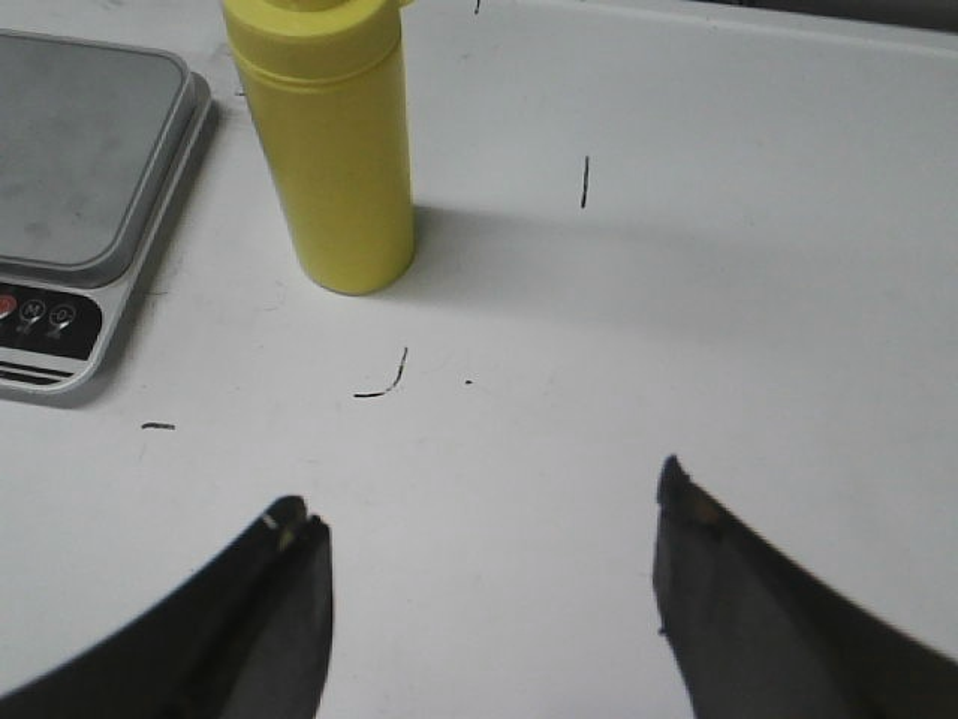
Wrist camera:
[request] How big is the gap between the gripper tips and the yellow squeeze bottle at (318, 60)? Reply in plain English.
[reply] The fingertips are 195 millimeters from the yellow squeeze bottle at (318, 60).
[request] How far should the hand move laterally to line up with the scale at (101, 120)? Reply in plain English.
[reply] Roughly 199 millimeters to the left for the scale at (101, 120).
